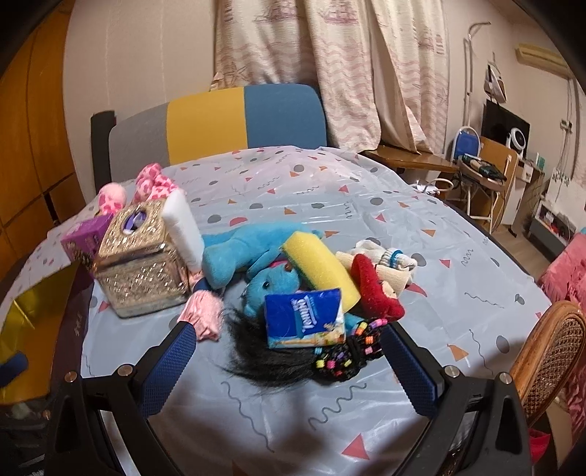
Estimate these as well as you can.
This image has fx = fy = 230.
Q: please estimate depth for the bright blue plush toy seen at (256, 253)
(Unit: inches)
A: 11 inches
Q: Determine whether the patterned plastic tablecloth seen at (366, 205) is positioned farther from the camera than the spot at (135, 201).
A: yes
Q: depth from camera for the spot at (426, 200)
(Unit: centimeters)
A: 54 centimeters
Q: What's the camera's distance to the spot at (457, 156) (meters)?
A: 1.29 meters
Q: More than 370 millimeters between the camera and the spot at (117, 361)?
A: no
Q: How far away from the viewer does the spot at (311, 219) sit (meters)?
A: 0.46 meters
